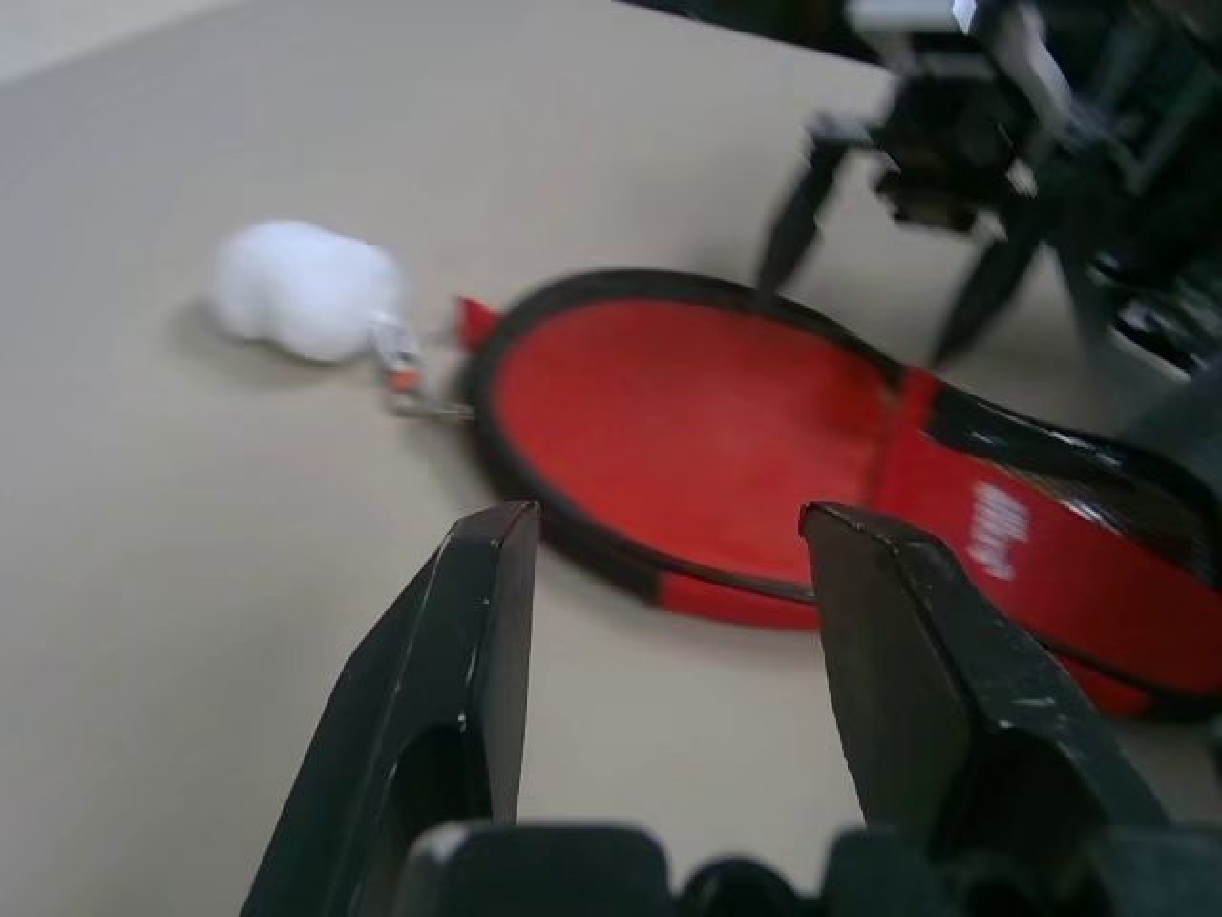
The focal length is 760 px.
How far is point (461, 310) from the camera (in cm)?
30.3
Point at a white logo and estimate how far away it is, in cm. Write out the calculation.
Location: (999, 516)
Endpoints: (972, 529), (1025, 534)
Size in pixels = √((1025 − 972)² + (534 − 529)²) = 53 px
Actual size ≈ 2.0 cm
Depth = focal length × actual size ÷ size in pixels = 760 × 2.0 ÷ 53 = 28.7 cm
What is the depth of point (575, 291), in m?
0.323
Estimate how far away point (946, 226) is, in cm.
30.7
